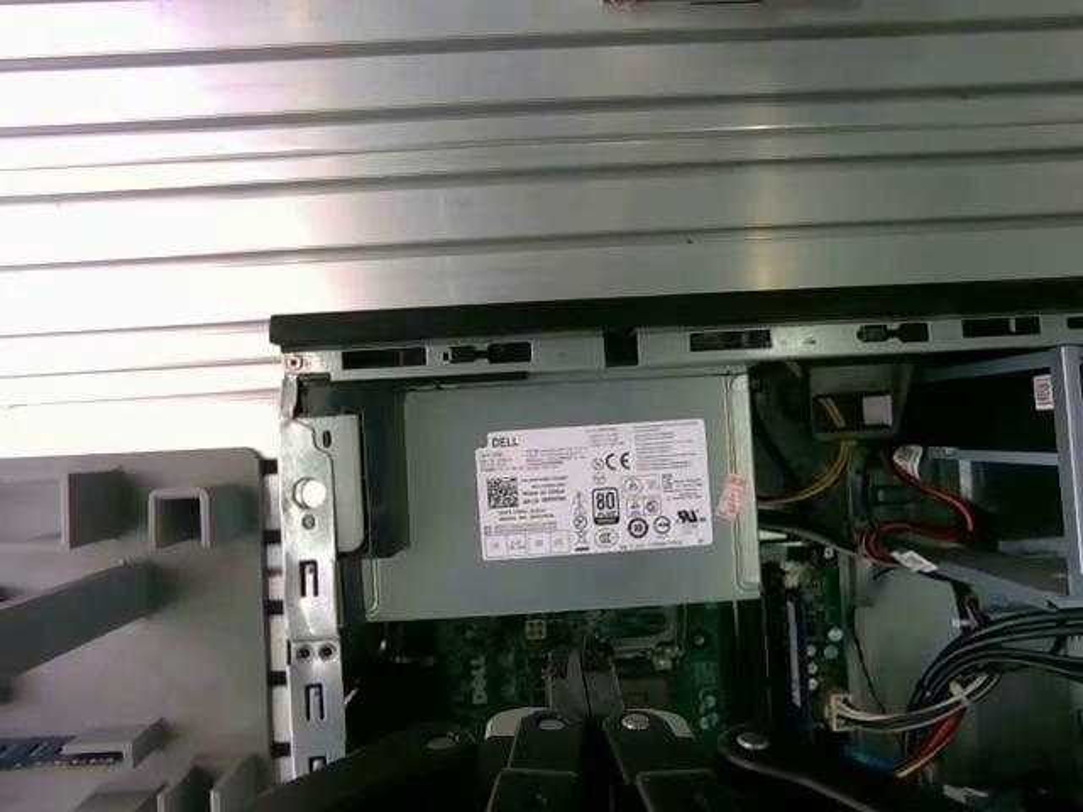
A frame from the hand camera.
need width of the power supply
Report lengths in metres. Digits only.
0.076

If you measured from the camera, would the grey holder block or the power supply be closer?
power supply

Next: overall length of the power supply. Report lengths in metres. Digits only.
0.108

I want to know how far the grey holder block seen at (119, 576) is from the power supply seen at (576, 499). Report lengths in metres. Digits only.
0.268

